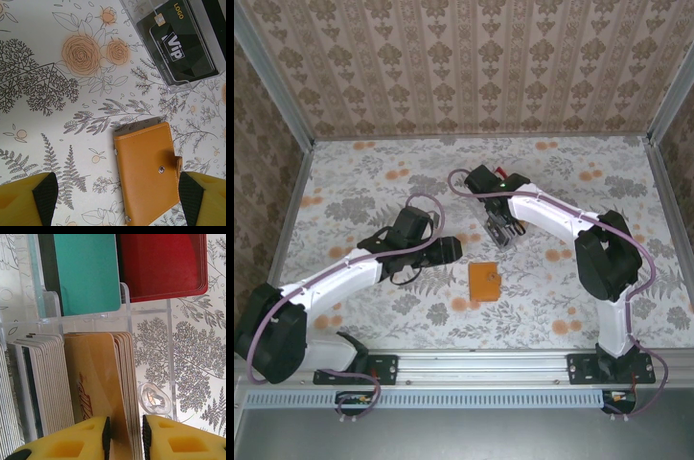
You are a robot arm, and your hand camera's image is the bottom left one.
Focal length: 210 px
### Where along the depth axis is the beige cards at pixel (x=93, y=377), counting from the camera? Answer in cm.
About 9.8 centimetres from the camera.

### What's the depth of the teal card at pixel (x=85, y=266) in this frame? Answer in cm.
Its depth is about 11.3 centimetres.

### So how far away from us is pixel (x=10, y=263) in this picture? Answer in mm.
Depth: 152 millimetres.

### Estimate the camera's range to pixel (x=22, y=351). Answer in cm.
That's 9.4 centimetres.

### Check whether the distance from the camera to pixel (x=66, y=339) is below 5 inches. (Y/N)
Y

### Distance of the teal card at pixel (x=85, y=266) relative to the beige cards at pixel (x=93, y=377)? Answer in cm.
It's about 6.1 centimetres.

